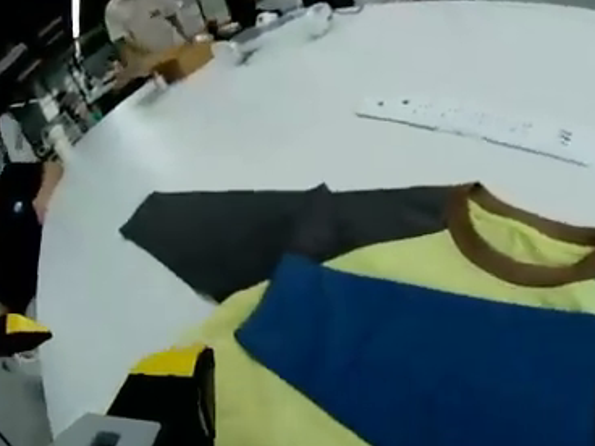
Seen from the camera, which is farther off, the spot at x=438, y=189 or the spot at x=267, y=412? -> spot at x=438, y=189
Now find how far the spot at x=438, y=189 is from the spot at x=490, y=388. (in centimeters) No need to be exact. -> 17
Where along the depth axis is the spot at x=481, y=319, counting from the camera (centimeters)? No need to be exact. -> 18
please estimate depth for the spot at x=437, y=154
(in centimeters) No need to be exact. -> 31
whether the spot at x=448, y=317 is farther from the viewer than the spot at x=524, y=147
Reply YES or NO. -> NO
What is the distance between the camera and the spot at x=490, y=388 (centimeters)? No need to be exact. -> 15
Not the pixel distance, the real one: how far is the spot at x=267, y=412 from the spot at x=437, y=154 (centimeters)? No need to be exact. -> 27
